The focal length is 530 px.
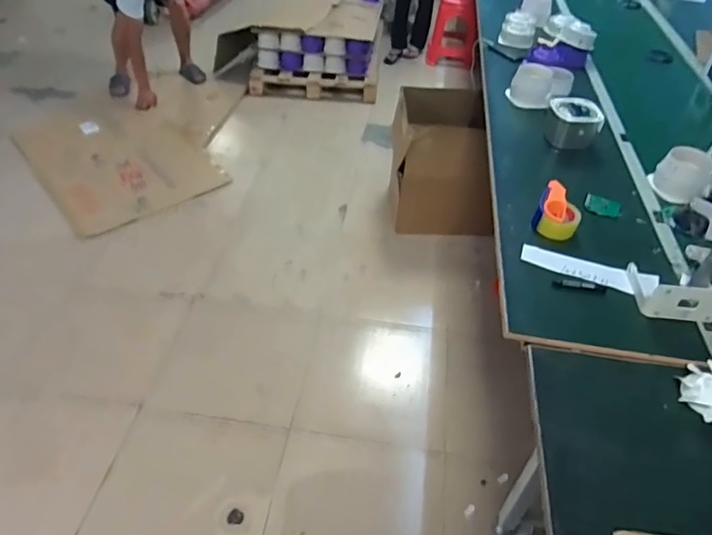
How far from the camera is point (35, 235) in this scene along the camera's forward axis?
2328 mm

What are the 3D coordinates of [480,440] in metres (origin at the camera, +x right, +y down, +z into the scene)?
(0.402, 0.558, 1.697)

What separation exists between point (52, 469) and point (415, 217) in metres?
1.64

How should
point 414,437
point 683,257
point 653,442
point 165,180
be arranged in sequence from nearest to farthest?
1. point 653,442
2. point 683,257
3. point 414,437
4. point 165,180

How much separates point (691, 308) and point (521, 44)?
1.46 meters

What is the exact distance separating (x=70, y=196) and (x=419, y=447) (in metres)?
2.02

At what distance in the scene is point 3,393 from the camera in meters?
1.83

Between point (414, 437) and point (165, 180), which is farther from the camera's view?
point (165, 180)

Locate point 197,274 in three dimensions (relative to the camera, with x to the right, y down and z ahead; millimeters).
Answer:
(-687, 31, 2280)

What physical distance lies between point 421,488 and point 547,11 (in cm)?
203.9

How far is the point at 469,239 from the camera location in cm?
248.4

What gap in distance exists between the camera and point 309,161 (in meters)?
2.92

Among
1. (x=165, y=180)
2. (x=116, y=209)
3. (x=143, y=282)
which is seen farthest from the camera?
(x=165, y=180)

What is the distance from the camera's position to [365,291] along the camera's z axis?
2.20m

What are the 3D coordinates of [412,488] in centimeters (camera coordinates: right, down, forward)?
(17.5, 68.5, 163.7)

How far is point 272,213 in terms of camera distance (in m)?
2.61

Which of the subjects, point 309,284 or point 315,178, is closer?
point 309,284

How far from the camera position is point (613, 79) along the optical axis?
2502mm

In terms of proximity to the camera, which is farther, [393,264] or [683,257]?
[393,264]

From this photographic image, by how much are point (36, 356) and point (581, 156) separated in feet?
6.54

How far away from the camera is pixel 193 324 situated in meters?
2.08

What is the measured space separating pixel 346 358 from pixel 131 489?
795 millimetres

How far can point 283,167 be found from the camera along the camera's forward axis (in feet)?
9.41
